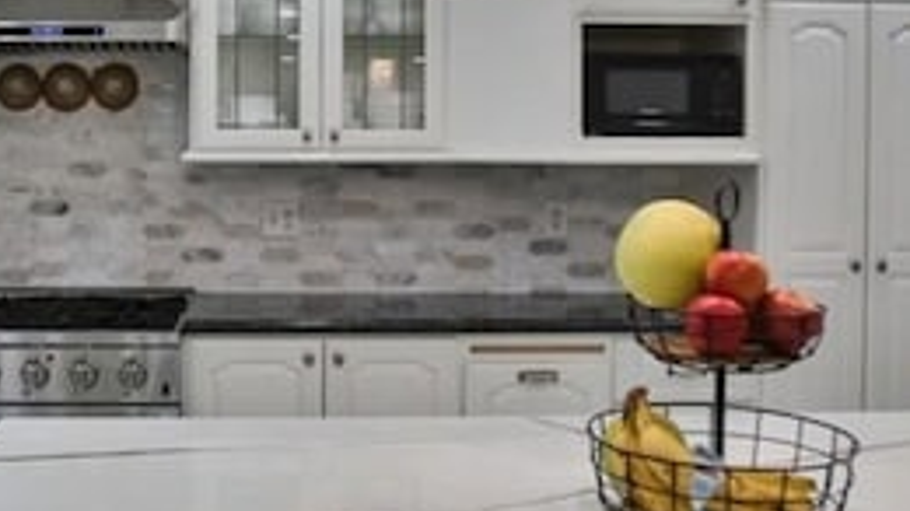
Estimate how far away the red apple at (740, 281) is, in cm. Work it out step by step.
Opposite edges: (702, 281), (771, 281)
Actual span ≈ 7.8 cm
Apparent span = 771 - 702 = 69 px
Focal length ≈ 1080 px
Distance = focal length * actual span / apparent span = 1080 * 7.8 / 69 = 122.1 cm
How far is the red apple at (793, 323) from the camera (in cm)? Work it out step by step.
Opposite edges: (793, 289), (793, 359)
Actual span ≈ 7.8 cm
Apparent span = 359 - 289 = 70 px
Distance = focal length * actual span / apparent span = 1080 * 7.8 / 70 = 120.3 cm
